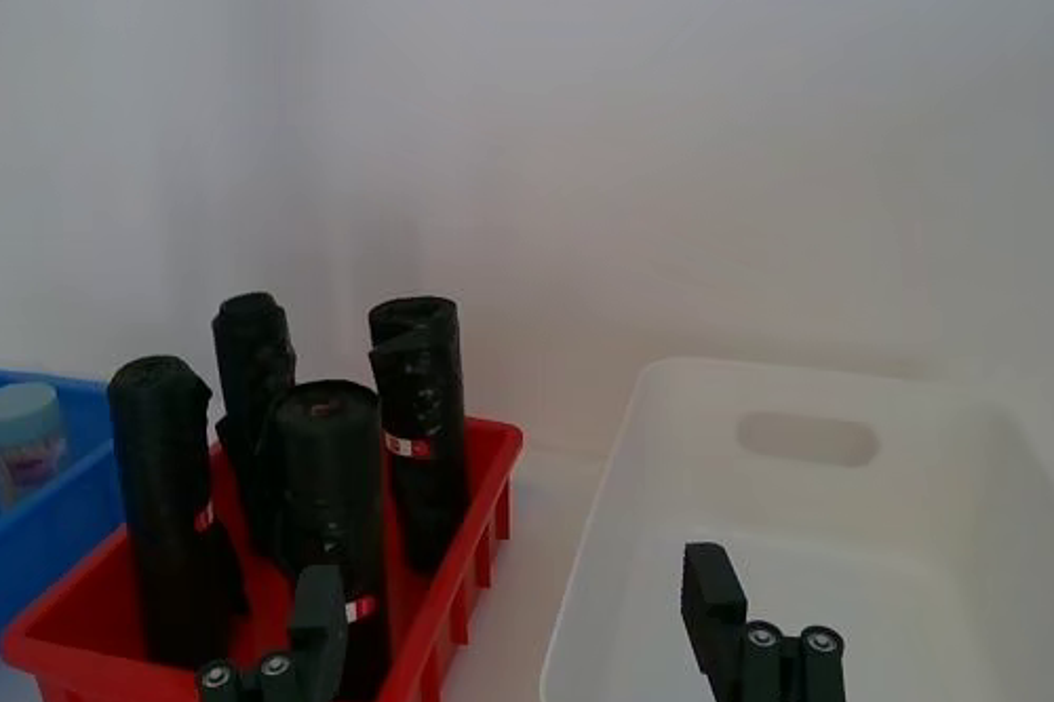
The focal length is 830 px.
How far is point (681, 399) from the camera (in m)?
0.493
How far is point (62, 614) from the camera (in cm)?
36.8
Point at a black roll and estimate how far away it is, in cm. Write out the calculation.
Location: (325, 420)
Opposite edges: (283, 548), (382, 539)
Size in the image = √((382 - 283)² + (548 - 539)²) = 99 px
Real size ≈ 4.1 cm
Distance = focal length · real size / size in the image = 830 · 4.1 / 99 = 34.4 cm
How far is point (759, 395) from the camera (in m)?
0.486
